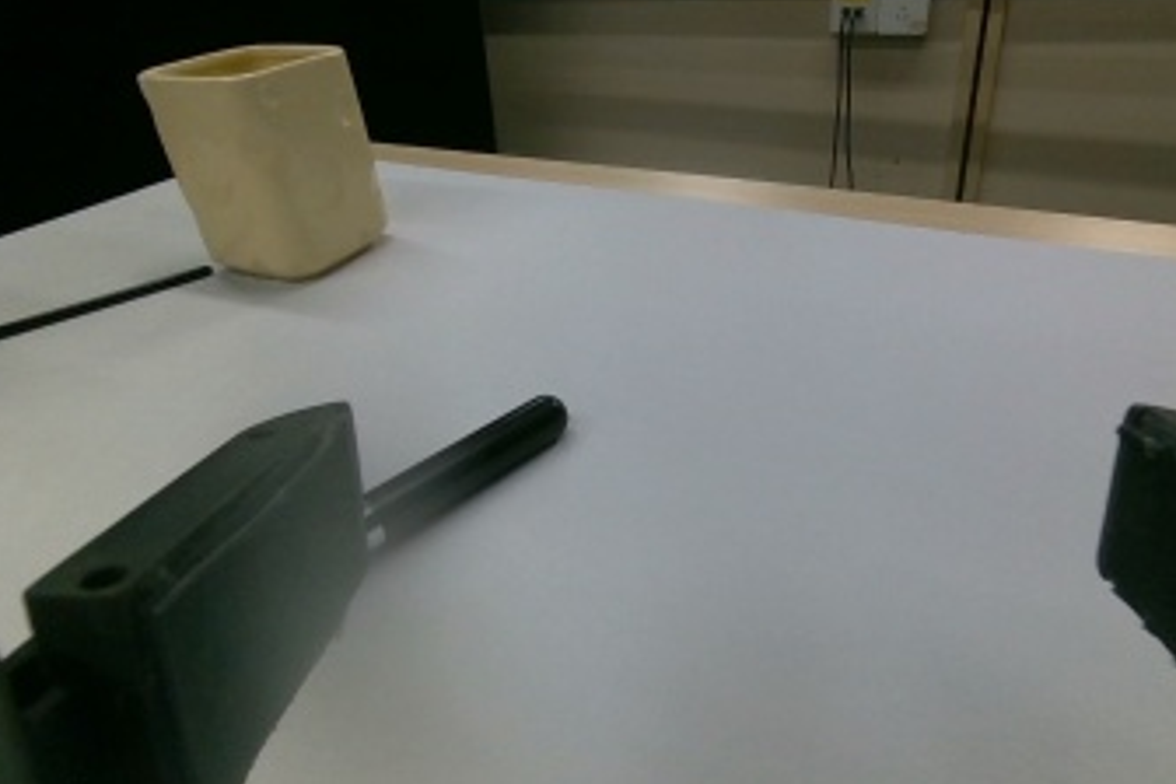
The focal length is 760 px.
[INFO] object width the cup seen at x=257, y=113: 9 cm
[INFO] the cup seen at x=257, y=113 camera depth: 36 cm
